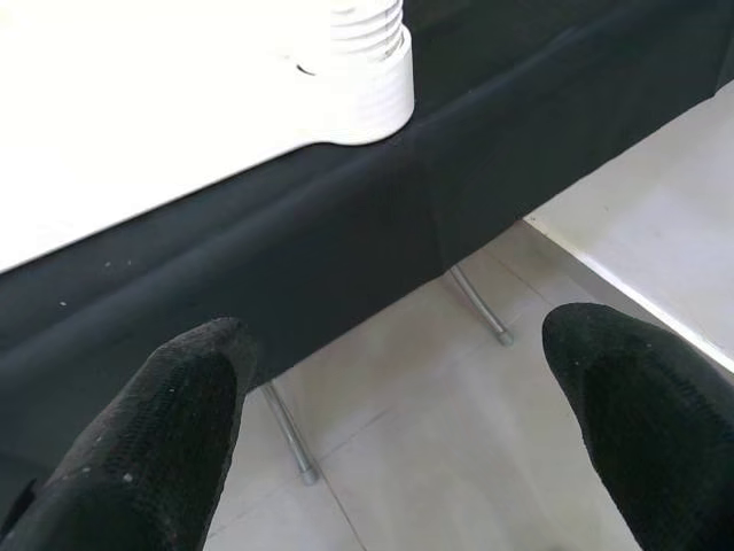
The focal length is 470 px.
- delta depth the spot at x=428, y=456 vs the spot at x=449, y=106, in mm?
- 584 mm
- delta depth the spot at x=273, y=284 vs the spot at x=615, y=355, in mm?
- 168 mm
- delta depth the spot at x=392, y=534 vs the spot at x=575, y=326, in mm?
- 691 mm
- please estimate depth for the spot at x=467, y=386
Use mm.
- 867 mm
